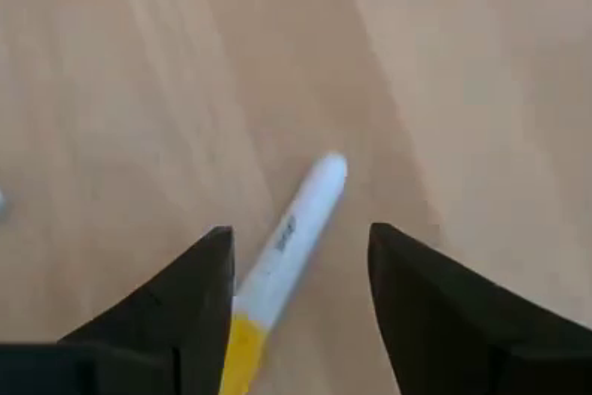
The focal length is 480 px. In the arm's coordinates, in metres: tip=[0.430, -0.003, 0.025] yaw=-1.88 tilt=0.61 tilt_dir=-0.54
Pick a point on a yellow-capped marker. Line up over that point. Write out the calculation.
Yellow-capped marker: pixel (278, 262)
Spot straight below the gripper: (274, 248)
Error right in the image ≈ 0.000 m
Error up in the image ≈ -0.004 m
Image right, in the arm's axes = (cos(yaw), sin(yaw)) = (cos(-1.88), sin(-1.88)) = (-0.304, -0.953)
Image up, in the arm's axes = (-sin(yaw), cos(yaw)) = (0.953, -0.304)
Move = error right × image right + error up × image up = 0.000 × (-0.304, -0.953) + (-0.004) × (0.953, -0.304) = (-0.004, 0.001) m
New position = tip + move = (0.430, -0.003) + (-0.004, 0.001) = (0.426, -0.002) m
Distance to move = √((-0.004)² + 0.001²) = 0.004 m
Already lined up (within 0.02 m)? 0.004 < 0.02, so yes
